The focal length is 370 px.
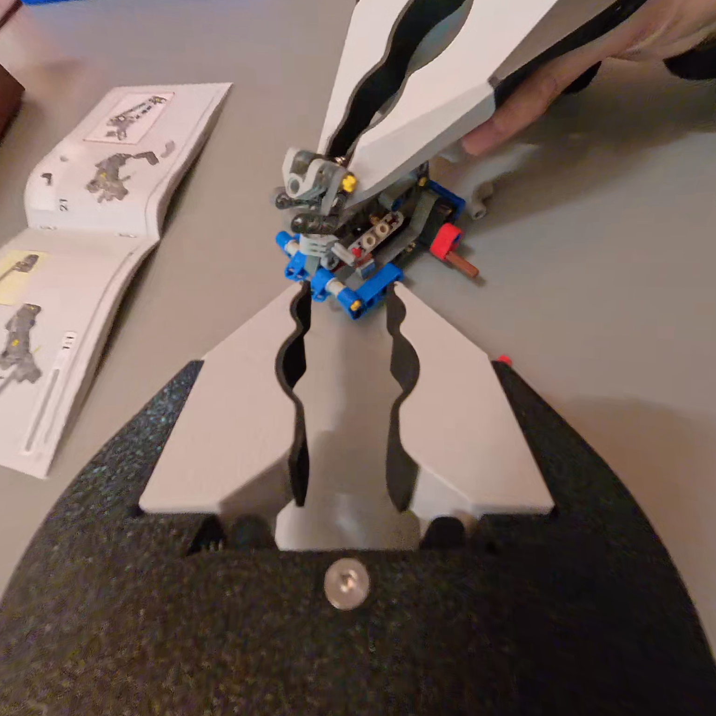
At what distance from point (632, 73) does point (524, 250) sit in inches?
5.05

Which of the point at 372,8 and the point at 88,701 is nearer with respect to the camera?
the point at 88,701

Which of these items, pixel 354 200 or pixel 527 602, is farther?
pixel 354 200

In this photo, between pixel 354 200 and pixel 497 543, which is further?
pixel 354 200

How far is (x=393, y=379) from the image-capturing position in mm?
167

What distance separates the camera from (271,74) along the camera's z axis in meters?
0.25

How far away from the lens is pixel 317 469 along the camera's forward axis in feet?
0.53

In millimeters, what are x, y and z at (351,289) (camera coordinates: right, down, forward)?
(-3, -31, 161)

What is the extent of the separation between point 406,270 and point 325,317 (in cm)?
4.6

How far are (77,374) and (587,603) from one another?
0.22 metres

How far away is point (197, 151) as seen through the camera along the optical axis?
0.23m

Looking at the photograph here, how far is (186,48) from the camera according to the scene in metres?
0.27

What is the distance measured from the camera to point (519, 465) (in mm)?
73

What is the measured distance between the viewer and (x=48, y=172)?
22.9 cm

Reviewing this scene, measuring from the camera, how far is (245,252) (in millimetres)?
202

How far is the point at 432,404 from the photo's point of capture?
85mm

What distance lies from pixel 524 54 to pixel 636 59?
8.1cm

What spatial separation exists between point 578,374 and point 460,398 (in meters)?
0.10

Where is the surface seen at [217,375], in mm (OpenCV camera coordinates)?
(-34, 4, 90)

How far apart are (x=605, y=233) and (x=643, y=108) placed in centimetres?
8.2

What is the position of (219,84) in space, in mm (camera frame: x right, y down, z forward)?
(-100, -198, 250)
